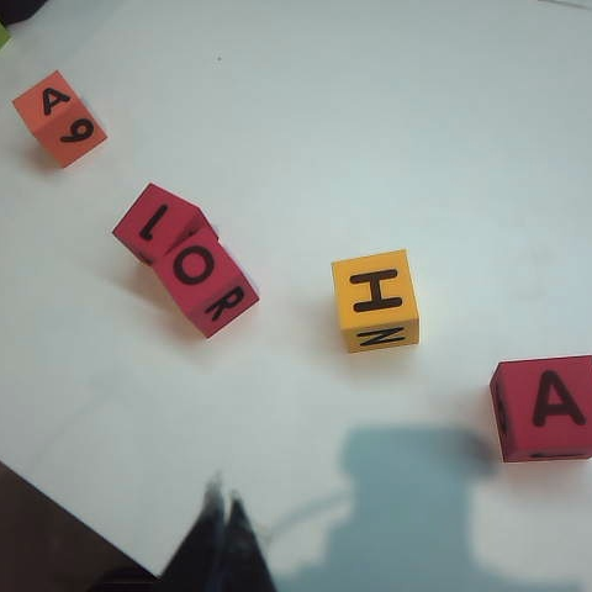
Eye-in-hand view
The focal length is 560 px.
> Determine the axial distance between the fingertips and the pink block at (204, 280).
About 27.5 centimetres.
> Relative to the TCP, is the pink block at (204, 280) off to the right?
No.
